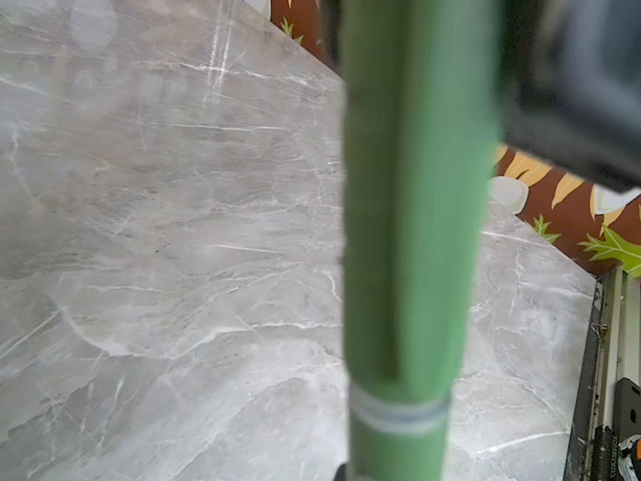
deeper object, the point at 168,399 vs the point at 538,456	The point at 538,456.
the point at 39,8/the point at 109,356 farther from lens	The point at 39,8.
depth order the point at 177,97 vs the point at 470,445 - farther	The point at 177,97.
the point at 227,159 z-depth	18.0 in.
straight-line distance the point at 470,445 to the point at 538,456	2.7 in.
